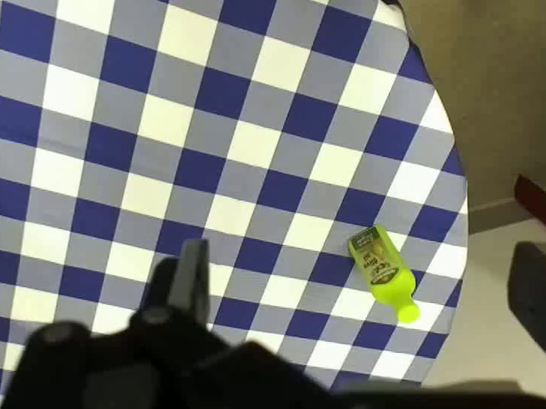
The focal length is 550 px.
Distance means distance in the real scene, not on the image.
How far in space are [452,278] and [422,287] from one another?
0.037 m

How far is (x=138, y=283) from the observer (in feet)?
1.939

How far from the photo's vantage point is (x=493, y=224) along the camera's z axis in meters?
1.394

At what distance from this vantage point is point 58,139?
503 mm

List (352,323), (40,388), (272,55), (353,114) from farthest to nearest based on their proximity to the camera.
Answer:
(352,323) → (353,114) → (272,55) → (40,388)

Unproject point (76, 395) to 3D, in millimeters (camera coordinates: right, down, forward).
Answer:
(-31, 31, 87)

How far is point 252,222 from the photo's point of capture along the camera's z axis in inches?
22.54

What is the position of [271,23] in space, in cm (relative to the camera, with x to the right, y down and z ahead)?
(-0.2, -15.8, 47.8)

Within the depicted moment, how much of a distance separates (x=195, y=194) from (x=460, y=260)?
30.9 cm

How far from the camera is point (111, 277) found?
22.96 inches

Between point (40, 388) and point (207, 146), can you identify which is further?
point (207, 146)

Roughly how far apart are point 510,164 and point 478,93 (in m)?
0.210

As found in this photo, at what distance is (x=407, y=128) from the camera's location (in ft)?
1.786

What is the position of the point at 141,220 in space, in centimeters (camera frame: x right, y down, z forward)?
(-13.4, 1.6, 55.4)

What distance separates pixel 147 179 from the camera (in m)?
0.533

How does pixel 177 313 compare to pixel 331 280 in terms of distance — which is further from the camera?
pixel 331 280

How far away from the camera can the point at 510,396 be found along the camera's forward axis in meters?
0.097

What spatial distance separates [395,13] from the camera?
49.0 cm

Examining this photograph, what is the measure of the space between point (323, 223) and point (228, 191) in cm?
10.9

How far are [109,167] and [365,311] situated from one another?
336 millimetres

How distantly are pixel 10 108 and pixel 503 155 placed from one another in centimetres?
117.1

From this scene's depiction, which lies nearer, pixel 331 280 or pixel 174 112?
pixel 174 112

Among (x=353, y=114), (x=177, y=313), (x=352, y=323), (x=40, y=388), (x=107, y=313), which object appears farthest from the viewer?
(x=352, y=323)
